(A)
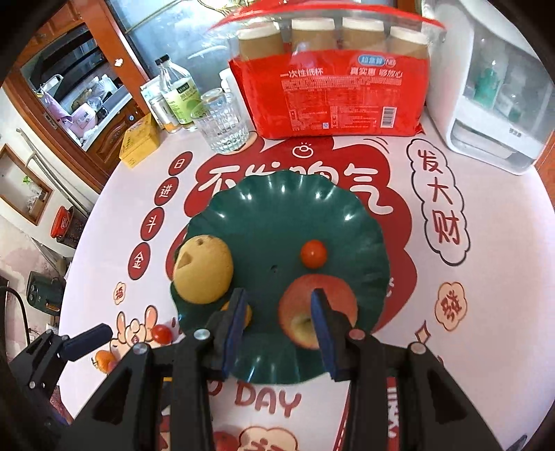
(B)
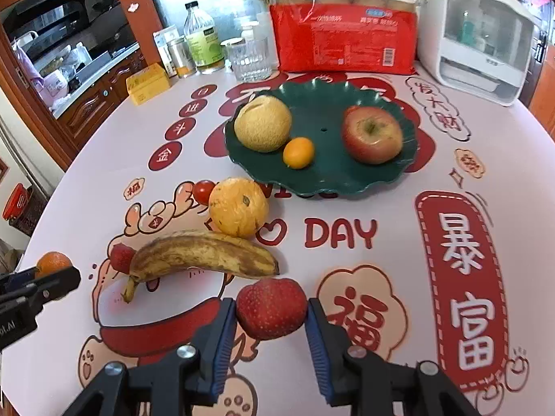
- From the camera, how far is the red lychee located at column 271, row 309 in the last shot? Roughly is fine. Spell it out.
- eleven centimetres
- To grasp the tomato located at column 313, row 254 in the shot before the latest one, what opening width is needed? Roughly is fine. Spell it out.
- three centimetres
